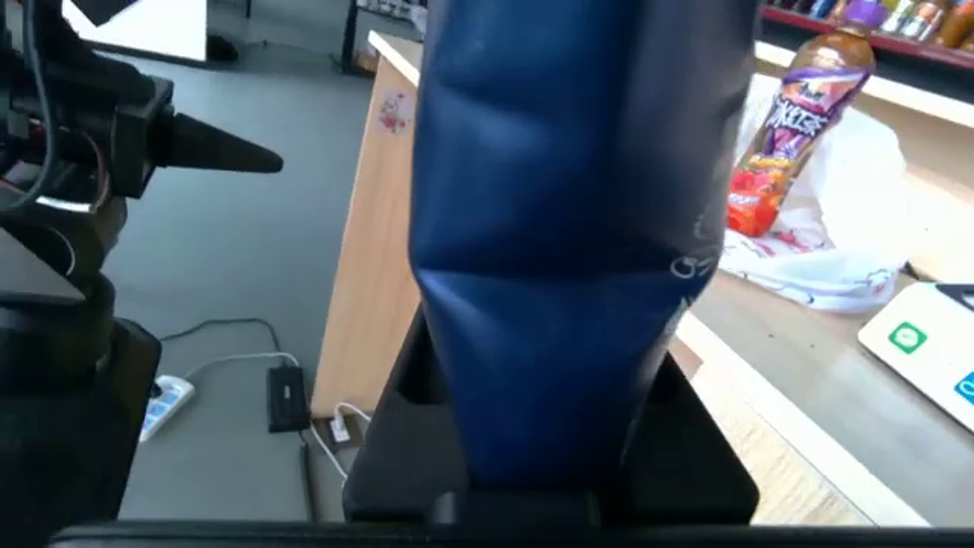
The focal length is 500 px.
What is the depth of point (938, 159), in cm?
59.5
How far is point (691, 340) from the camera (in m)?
0.301
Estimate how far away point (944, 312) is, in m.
0.305
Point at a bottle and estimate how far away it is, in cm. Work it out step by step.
Position in the image: (833, 66)
Edge pixels: (775, 96), (826, 129)
Size in pixels = sqrt((826 - 775)**2 + (129 - 96)**2) = 61 px
Real size ~ 5.3 cm
Distance = focal length * real size / size in pixels = 500 * 5.3 / 61 = 43.4 cm
